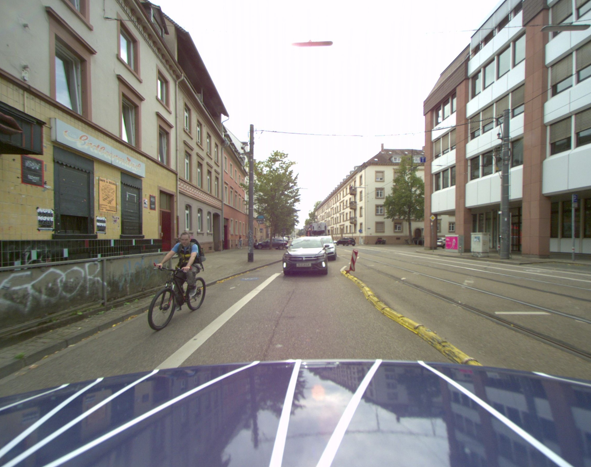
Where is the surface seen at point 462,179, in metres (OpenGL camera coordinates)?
(14.26, 4.53, -20.21)

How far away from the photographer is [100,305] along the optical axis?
4621 millimetres

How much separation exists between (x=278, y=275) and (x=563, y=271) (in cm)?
1308

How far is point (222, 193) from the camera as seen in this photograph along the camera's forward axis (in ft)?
80.3

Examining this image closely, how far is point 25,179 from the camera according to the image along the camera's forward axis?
6.20 metres

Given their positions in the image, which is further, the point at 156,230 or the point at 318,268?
the point at 156,230

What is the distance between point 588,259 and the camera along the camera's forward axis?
14.3 m

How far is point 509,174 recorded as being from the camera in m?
15.9

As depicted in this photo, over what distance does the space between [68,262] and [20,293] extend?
512 cm

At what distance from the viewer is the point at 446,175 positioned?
24660mm

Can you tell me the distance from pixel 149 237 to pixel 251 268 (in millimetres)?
5125

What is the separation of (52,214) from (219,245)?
1707 cm

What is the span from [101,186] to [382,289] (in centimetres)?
1031

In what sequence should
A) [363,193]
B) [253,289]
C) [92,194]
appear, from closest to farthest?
1. [253,289]
2. [92,194]
3. [363,193]

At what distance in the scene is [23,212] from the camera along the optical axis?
6.19m

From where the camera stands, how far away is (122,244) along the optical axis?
31.5ft

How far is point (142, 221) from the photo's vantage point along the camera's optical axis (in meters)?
11.1

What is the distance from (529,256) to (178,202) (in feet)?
71.4

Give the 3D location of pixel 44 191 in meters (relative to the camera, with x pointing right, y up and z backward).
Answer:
(-6.94, 1.15, -6.74)

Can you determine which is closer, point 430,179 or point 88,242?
point 88,242

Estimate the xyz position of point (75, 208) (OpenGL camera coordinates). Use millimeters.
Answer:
(-6968, 787, -7680)

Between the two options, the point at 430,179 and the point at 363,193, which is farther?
the point at 363,193

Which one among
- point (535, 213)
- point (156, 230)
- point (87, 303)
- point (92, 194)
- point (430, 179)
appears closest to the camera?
point (87, 303)
